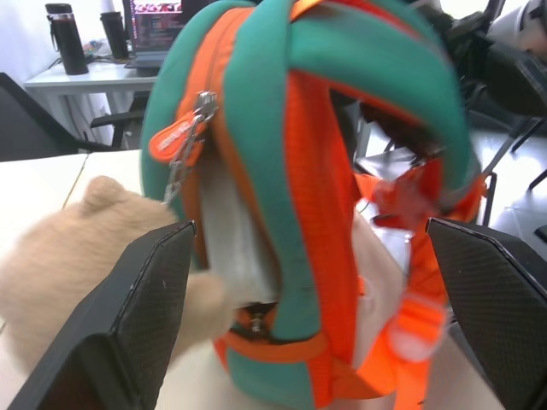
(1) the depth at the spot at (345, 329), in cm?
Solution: 18.4 cm.
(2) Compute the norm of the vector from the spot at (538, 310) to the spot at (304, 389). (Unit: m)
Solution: 0.164 m.
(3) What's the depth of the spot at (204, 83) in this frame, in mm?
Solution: 149 mm.
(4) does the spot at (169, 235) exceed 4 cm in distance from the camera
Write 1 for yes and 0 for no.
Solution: 1
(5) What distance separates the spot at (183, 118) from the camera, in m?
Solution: 0.145 m.
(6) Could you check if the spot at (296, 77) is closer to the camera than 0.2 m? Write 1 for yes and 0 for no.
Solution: 1
